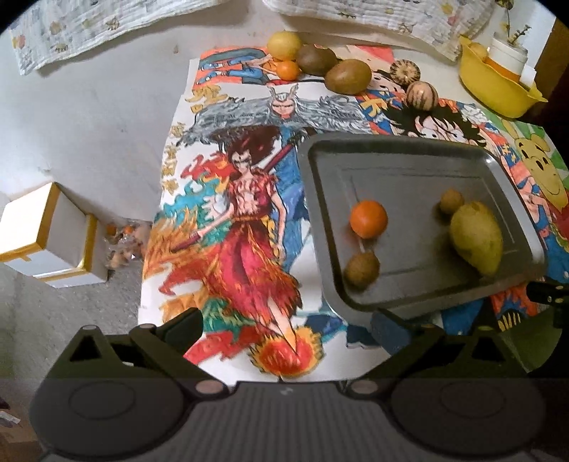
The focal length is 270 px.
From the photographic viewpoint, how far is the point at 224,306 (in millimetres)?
200

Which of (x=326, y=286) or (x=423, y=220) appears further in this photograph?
(x=423, y=220)

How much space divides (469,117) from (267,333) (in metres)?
0.467

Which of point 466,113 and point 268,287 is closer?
point 268,287

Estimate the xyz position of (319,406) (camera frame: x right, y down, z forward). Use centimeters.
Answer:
(0.7, 3.7, 5.3)

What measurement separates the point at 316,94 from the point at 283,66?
7.1cm

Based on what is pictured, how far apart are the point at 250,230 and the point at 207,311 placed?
0.085 meters

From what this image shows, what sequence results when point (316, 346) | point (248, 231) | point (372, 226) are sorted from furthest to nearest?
point (248, 231) → point (372, 226) → point (316, 346)

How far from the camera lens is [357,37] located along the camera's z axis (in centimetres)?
36.8

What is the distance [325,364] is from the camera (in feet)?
0.615

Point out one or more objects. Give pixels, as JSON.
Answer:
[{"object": "gold-edged white box", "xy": [46, 234]}]

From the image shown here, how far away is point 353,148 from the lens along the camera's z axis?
0.905ft

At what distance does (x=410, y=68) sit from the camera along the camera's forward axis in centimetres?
32.1

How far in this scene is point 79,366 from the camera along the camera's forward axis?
5.4cm

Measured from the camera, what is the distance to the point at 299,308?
208 millimetres

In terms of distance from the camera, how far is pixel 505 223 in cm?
24.8

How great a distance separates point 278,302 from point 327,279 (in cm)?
4.4

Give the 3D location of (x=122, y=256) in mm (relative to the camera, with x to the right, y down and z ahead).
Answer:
(-582, 36, 803)
